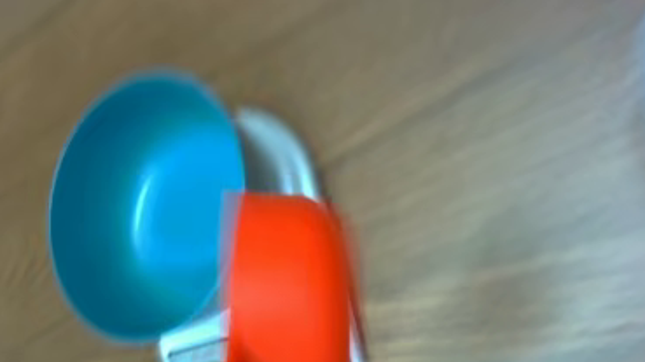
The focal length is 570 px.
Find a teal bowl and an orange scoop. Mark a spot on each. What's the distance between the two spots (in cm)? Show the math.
Teal bowl: pixel (149, 170), depth ≈ 41.8 cm
Orange scoop: pixel (289, 289), depth ≈ 10.6 cm
Difference in the image plane ≈ 10.6 cm
Depth difference = 41.8 - 10.6 = 31.2 cm
Distance = √(difference in the image plane² + depth difference²) = √(10.6² + 31.2²) = 33.0 cm
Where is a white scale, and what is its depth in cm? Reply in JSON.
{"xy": [277, 160], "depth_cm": 36.9}
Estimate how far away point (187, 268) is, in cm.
40.5
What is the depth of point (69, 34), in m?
0.57
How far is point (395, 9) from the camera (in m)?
0.37
